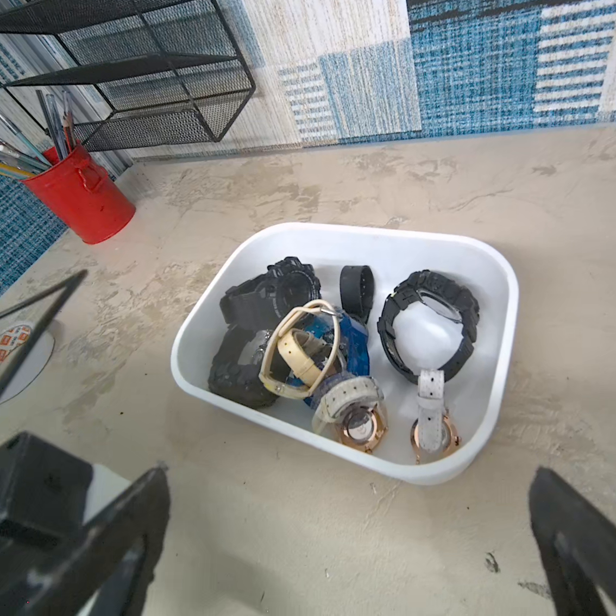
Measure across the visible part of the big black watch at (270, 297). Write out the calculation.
Actual span ≈ 7.9 cm
Endpoints: (227, 322), (313, 273)
Span in pixels = √((313 − 227)² + (322 − 273)²) = 99 px
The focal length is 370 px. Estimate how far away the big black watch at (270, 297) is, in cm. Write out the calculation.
Distance = focal length × actual span / span in pixels = 370 × 7.9 / 99 = 29.5 cm
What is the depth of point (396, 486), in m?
0.249
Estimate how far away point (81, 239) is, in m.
0.595
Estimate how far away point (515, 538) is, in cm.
21.5
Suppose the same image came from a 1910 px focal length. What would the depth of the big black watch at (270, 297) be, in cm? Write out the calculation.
Distance = focal length × actual span / span in pixels = 1910 × 7.9 / 99 = 152.4 cm
